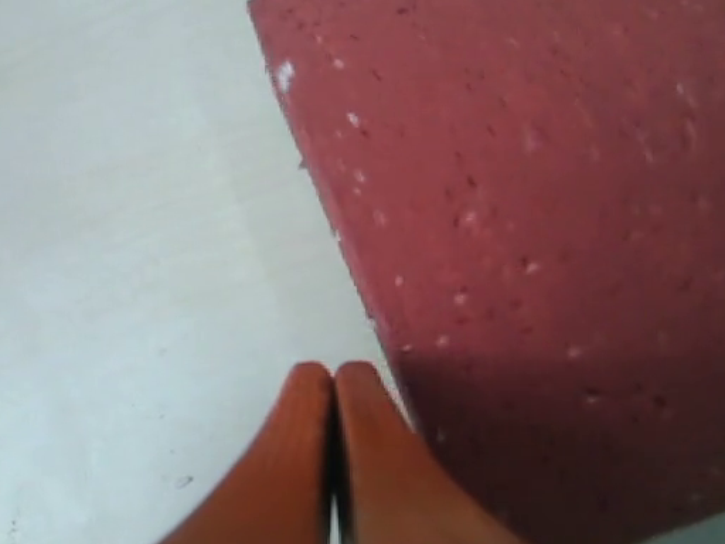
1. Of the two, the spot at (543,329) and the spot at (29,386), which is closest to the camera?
spot at (543,329)
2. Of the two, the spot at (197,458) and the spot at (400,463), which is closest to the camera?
spot at (400,463)
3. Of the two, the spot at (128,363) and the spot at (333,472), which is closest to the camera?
spot at (333,472)
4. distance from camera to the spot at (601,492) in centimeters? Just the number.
10.8
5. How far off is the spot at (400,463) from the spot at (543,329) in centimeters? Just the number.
3.5
